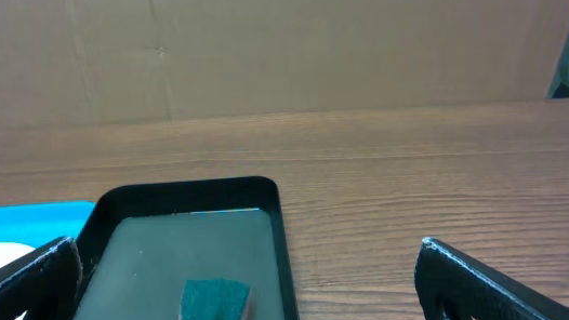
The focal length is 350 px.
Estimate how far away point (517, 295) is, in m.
0.063
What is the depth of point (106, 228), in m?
0.363
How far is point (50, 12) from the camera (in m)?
0.573
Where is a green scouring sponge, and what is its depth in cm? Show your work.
Location: (213, 297)
Edges: (182, 301), (249, 301)
Span in pixels = 249 - 182 = 67 px
Real span ~ 5.0 cm
Depth = focal length * real span / span in pixels = 350 * 5.0 / 67 = 26.1 cm
